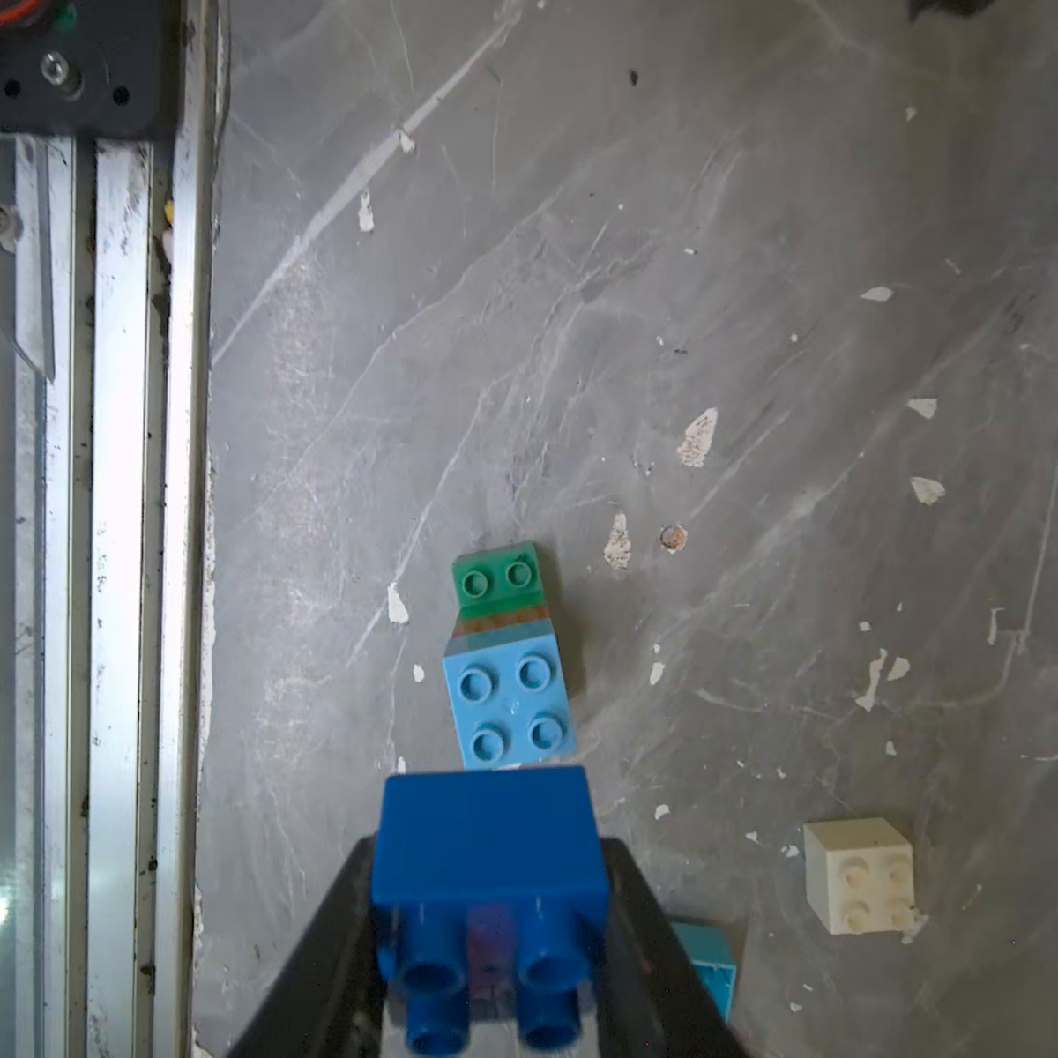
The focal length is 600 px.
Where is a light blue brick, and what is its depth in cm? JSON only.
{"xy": [508, 705], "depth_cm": 17.1}
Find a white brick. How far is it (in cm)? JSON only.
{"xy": [858, 875], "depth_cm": 22.4}
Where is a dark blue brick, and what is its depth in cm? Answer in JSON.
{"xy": [486, 843], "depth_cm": 8.0}
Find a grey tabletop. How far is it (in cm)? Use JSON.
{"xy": [805, 273], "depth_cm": 22.5}
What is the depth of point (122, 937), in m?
0.255
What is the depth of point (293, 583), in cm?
24.3
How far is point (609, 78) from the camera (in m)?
0.223
